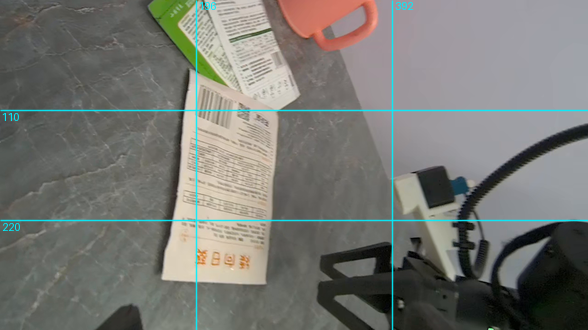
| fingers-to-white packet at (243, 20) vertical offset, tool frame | Up 0.051 m. |
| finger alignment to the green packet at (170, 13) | Left 0.088 m; up 0.064 m. |
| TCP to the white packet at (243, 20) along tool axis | 0.312 m. |
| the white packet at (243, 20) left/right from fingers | Left 0.028 m. |
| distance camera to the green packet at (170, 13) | 0.279 m. |
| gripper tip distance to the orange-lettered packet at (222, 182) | 0.197 m. |
